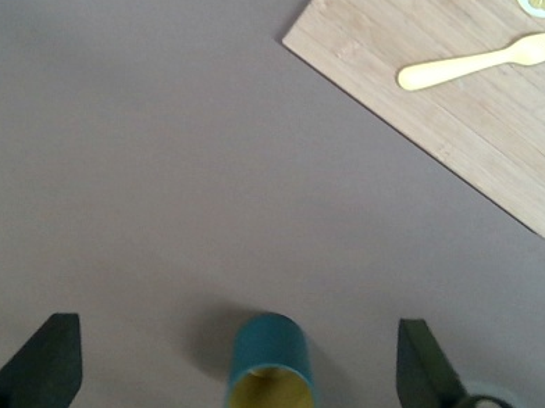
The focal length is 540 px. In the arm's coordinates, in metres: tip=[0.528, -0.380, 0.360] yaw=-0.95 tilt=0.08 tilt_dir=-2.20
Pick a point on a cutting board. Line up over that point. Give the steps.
Cutting board: at (534, 136)
Spot straight below the gripper: (254, 147)
Gap right in the image ≈ 0.268 m
Gap up in the image ≈ 0.006 m
Image right, in the arm's axes = (cos(yaw), sin(yaw)) = (cos(-0.95), sin(-0.95)) = (0.582, -0.813)
Image up, in the arm's axes = (-sin(yaw), cos(yaw)) = (0.813, 0.582)
Move = gap right × image right + gap up × image up = 0.268 × (0.582, -0.813) + 0.006 × (0.813, 0.582) = (0.161, -0.214) m
Target = tip + move = (0.528, -0.380) + (0.161, -0.214) = (0.689, -0.594) m
Length of the move = √(0.161² + (-0.214)²) = 0.268 m
Lined up to begin with (within 0.02 m)? 0.268 ≥ 0.02, so no
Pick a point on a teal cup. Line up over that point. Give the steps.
Teal cup: at (271, 394)
Spot straight below the gripper: (254, 147)
Gap right in the image ≈ 0.010 m
Gap up in the image ≈ -0.240 m
Image right, in the arm's axes = (cos(yaw), sin(yaw)) = (cos(-0.95), sin(-0.95)) = (0.582, -0.813)
Image up, in the arm's axes = (-sin(yaw), cos(yaw)) = (0.813, 0.582)
Move = gap right × image right + gap up × image up = 0.010 × (0.582, -0.813) + (-0.240) × (0.813, 0.582) = (-0.189, -0.148) m
Target = tip + move = (0.528, -0.380) + (-0.189, -0.148) = (0.339, -0.528) m
Length of the move = √((-0.189)² + (-0.148)²) = 0.240 m
Lined up to begin with (within 0.02 m)? 0.240 ≥ 0.02, so no
